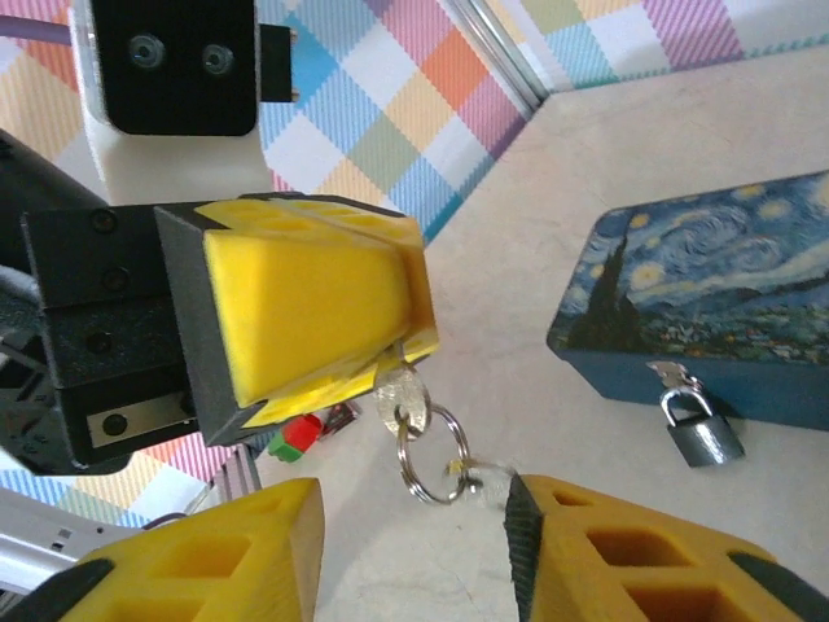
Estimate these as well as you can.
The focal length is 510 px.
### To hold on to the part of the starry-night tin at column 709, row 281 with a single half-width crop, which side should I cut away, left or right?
left

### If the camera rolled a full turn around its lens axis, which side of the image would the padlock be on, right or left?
right

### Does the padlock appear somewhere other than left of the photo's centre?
yes

